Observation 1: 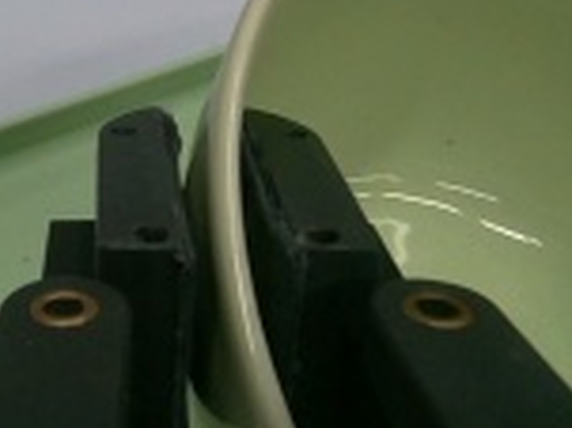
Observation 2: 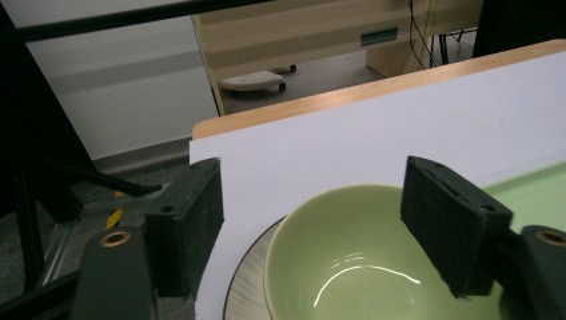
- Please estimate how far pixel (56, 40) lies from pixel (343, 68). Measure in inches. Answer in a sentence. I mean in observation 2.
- Pixel (56, 40) and pixel (343, 68) are 64.4 inches apart.
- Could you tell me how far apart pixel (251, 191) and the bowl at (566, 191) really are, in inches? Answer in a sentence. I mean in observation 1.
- The Euclidean distance from pixel (251, 191) to the bowl at (566, 191) measures 4.7 inches.
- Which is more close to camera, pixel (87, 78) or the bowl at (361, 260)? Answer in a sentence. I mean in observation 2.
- Of pixel (87, 78) and the bowl at (361, 260), the shallower in depth is the bowl at (361, 260).
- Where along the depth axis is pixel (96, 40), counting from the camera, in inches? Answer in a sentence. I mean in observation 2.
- The distance between the lens and pixel (96, 40) is 43.5 inches.
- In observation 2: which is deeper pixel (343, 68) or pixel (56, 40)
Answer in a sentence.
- Given pixel (343, 68) and pixel (56, 40), the farther one from the lens is pixel (343, 68).
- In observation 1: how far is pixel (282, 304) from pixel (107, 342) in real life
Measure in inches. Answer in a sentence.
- Measured point to point, pixel (107, 342) and pixel (282, 304) are 0.9 inches apart.
